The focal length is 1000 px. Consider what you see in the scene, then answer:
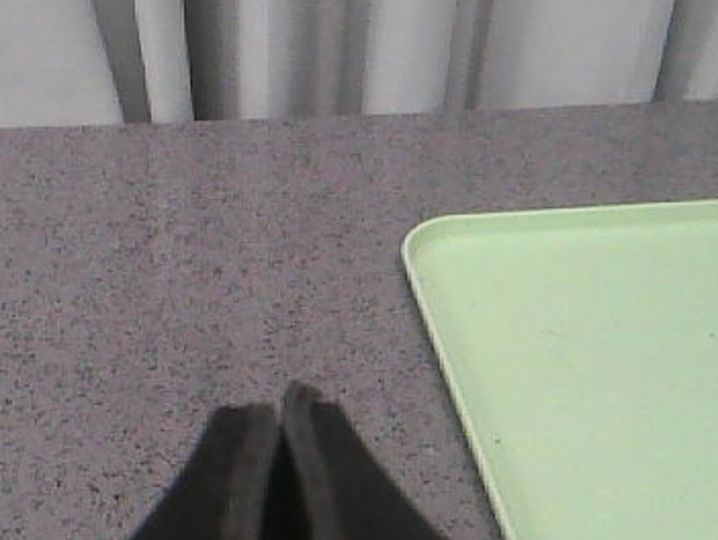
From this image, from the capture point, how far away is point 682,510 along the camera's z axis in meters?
0.400

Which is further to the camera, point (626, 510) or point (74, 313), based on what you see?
point (74, 313)

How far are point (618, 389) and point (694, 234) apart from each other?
0.451 feet

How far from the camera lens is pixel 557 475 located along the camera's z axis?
0.411 meters

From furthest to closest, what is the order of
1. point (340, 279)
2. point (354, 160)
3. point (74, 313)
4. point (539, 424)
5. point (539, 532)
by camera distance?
point (354, 160) → point (340, 279) → point (74, 313) → point (539, 424) → point (539, 532)

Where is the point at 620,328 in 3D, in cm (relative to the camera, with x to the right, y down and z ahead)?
(12.2, 2.7, 48.5)

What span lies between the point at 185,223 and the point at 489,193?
6.91 inches

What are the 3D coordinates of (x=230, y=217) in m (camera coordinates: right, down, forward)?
(-0.071, -0.029, 0.548)

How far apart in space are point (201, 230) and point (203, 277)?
0.136 ft

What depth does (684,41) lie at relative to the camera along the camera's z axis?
2.255ft

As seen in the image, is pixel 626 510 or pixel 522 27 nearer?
pixel 626 510

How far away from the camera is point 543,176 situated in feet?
1.968

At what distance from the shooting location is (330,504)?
9.4 cm

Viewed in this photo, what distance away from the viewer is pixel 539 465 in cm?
41.4

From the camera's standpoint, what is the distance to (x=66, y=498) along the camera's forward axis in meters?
0.386

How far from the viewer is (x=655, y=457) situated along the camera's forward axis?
42.1 cm

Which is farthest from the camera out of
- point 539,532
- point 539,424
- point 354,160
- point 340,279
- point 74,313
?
point 354,160

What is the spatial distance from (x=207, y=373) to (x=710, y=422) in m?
0.215

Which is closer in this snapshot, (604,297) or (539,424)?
(539,424)

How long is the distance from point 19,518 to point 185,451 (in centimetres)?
6.9

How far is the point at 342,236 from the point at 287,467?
43.1cm

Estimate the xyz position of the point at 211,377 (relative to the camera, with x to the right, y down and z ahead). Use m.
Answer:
(-0.066, 0.048, 0.446)

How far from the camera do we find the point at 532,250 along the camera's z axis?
0.532 m
